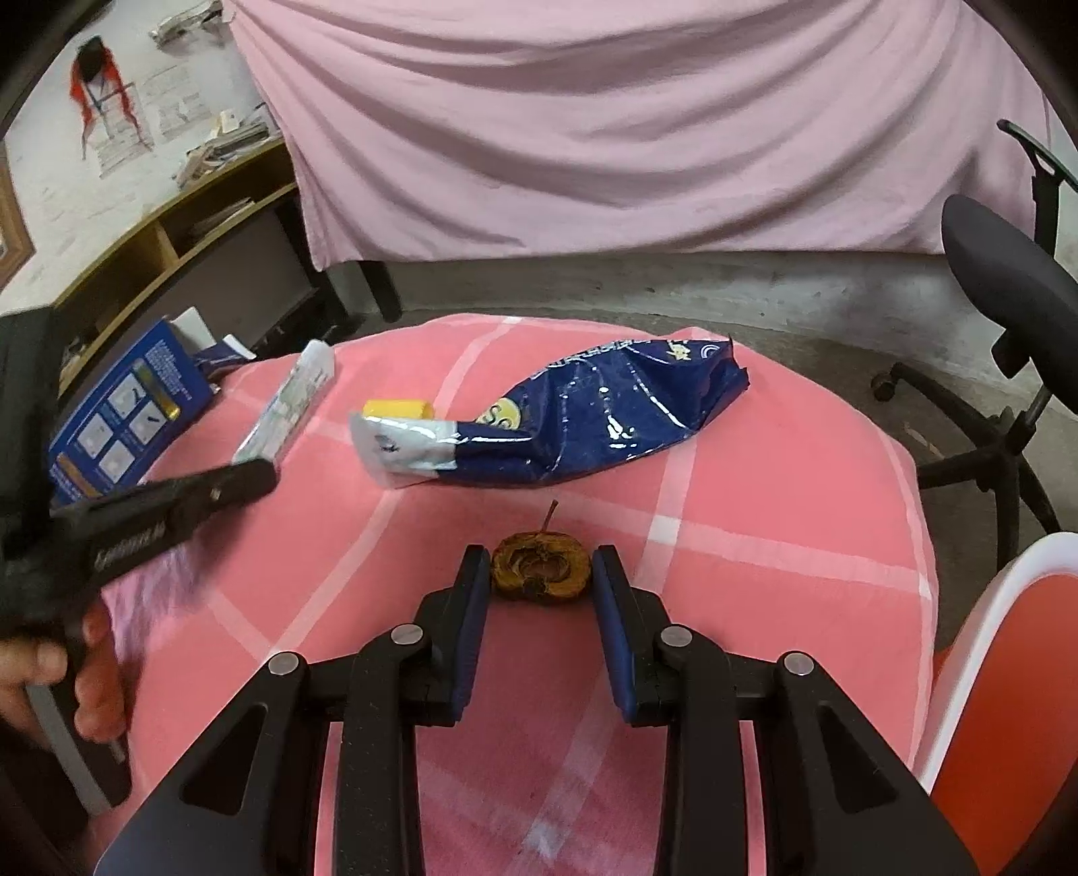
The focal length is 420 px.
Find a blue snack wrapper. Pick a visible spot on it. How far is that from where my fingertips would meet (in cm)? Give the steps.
Where the fingertips would meet: at (539, 563), depth ~ 12.9 cm
Blue snack wrapper: at (615, 403), depth ~ 14.1 cm
Forward = object depth - fingertip depth = 14.1 - 12.9 = 1.2 cm
Right of the fingertips ~ 2.7 cm
Down from the fingertips ~ -5.3 cm
Total distance = sqrt(forward**2 + right**2 + down**2) = sqrt(1.2**2 + 2.7**2 + (-5.3)**2) = 6.1 cm
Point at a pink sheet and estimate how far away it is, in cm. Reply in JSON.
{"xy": [776, 530], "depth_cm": 11.6}
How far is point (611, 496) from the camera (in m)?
0.138
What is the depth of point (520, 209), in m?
0.788
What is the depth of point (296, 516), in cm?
15.6
